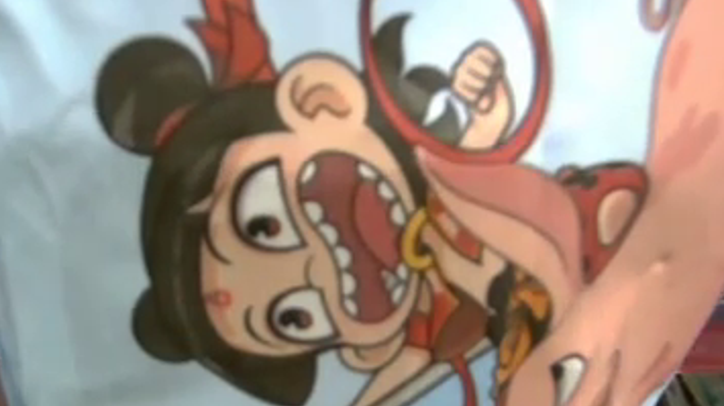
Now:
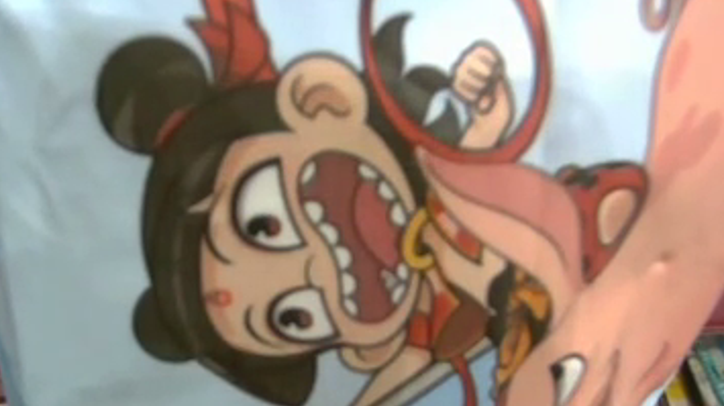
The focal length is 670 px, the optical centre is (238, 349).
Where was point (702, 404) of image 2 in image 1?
out of view
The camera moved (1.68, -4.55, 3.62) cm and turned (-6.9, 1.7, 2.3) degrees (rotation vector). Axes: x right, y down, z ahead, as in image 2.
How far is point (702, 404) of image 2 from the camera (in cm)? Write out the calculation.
Same point in image 1: out of view, so can't triangulate
Depth by eye ≈ 89.9 cm
